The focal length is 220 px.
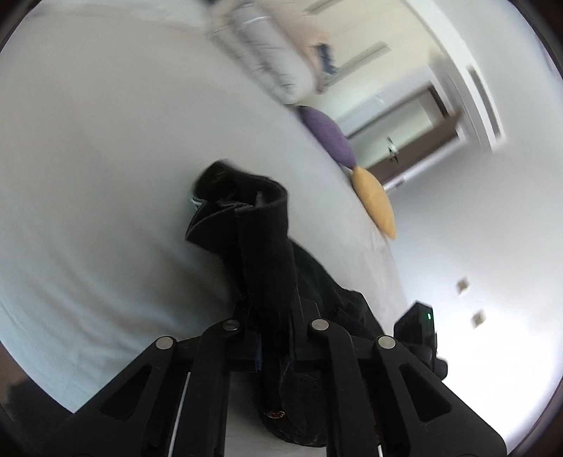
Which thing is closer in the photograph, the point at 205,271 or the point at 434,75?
the point at 205,271

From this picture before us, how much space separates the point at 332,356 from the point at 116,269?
188 millimetres

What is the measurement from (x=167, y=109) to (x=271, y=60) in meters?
0.726

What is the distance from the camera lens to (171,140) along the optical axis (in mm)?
291

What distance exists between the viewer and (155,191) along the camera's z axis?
0.231 m

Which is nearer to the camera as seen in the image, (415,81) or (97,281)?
(97,281)

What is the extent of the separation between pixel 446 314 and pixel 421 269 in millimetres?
659

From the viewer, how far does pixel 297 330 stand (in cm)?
8.4

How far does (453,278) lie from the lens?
162.7cm

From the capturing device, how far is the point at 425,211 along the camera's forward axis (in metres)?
2.567

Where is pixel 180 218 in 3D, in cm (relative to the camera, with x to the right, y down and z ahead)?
(-11.7, -1.6, 24.5)

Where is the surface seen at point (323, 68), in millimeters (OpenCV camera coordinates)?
(226, -841, 888)

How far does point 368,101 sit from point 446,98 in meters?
1.805

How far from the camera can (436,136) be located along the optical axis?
2.347 metres

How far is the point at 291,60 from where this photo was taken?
0.766 meters

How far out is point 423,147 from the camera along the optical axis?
2516mm

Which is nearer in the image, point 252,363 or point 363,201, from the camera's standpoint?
point 252,363

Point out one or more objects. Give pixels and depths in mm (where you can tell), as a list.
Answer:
- door (422, 134)
- white bed (105, 158): 185 mm
- yellow cushion (374, 204): 1122 mm
- purple cushion (329, 135): 1107 mm
- rolled grey duvet (267, 60): 767 mm
